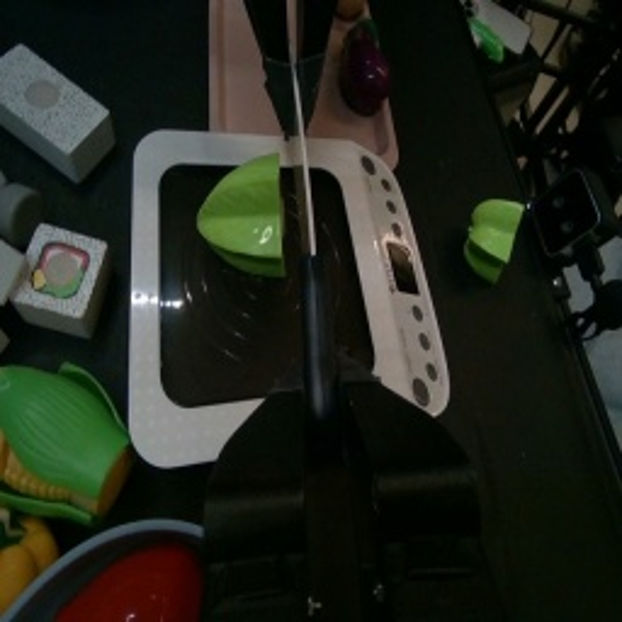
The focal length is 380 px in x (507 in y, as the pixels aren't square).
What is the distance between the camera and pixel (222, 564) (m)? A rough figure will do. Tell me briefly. 0.07 m or so.
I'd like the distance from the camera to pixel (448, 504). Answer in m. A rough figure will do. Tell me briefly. Roughly 0.07 m.
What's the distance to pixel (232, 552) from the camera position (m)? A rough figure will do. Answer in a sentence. I'd say 0.07 m.
